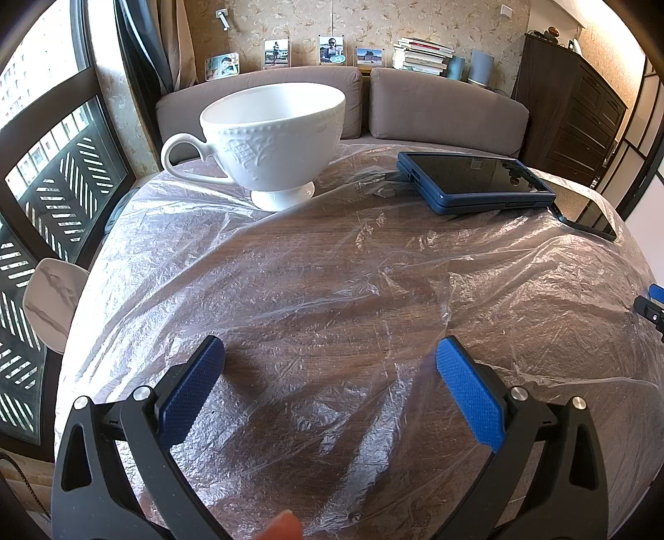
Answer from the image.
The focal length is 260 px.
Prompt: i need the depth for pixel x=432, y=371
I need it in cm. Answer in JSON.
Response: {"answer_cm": 10.4}

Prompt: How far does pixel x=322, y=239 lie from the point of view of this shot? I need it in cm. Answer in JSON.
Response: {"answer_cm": 14.9}

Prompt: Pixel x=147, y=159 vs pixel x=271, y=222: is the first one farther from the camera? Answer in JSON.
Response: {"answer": true}

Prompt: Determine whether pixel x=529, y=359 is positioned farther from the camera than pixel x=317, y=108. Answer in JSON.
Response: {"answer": false}

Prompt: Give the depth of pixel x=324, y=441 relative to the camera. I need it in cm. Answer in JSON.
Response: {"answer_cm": 8.8}

